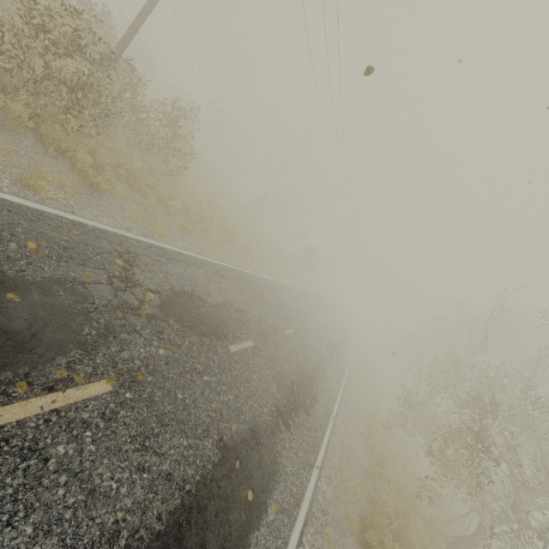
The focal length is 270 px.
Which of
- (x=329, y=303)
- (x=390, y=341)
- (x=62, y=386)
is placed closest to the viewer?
(x=62, y=386)

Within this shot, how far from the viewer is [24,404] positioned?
2859 mm

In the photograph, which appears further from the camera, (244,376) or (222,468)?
(244,376)

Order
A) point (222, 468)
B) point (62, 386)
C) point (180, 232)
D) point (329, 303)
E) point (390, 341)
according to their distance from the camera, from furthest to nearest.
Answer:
point (390, 341) → point (329, 303) → point (180, 232) → point (222, 468) → point (62, 386)

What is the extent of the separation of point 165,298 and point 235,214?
16200 millimetres

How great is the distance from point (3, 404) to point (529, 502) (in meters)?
17.3

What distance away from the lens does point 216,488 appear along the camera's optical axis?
4.14 m

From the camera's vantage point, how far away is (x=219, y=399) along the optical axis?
5.46m

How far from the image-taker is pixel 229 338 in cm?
741

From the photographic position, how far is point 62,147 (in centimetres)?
696

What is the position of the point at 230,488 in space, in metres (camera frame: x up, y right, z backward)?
(-3.40, -0.70, -4.36)

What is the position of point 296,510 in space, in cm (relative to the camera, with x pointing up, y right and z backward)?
(-460, 43, -535)

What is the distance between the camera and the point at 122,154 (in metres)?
10.0

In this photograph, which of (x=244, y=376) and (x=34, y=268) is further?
(x=244, y=376)

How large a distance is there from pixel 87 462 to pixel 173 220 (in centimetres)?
848

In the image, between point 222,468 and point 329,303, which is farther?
point 329,303

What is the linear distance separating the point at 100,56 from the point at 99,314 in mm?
7328

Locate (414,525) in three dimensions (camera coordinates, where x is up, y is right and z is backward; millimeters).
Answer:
(-8819, 4930, -9648)

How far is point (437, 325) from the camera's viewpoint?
3019 cm

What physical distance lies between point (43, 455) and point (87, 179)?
652 cm

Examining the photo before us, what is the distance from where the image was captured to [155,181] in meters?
10.5

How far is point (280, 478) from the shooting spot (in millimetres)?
5566
